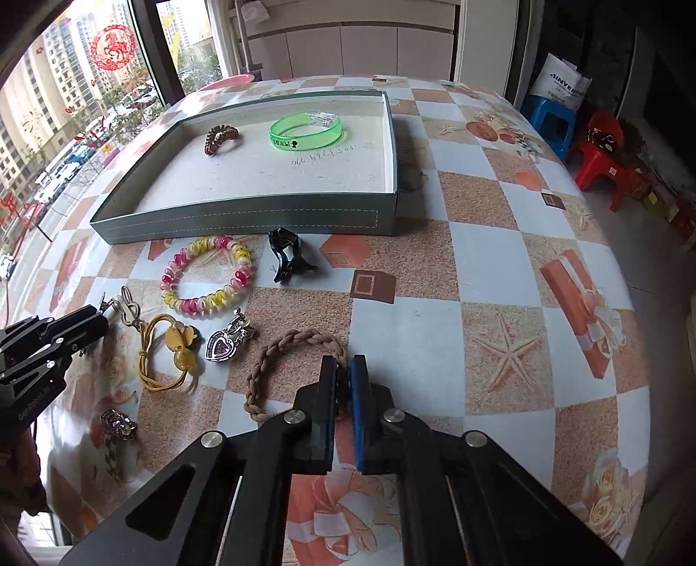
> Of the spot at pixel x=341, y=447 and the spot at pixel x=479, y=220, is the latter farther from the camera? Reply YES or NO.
YES.
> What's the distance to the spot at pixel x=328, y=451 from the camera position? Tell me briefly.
Its depth is about 6.4cm.
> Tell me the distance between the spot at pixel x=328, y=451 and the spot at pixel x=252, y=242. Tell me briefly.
Somewhere around 15.4cm.
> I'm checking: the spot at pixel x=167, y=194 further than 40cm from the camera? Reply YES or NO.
NO.
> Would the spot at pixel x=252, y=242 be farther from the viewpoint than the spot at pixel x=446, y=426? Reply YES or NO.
YES.
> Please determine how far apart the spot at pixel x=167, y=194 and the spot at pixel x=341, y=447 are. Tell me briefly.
28.0cm
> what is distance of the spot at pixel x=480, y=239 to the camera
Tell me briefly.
The depth is 16.9cm.
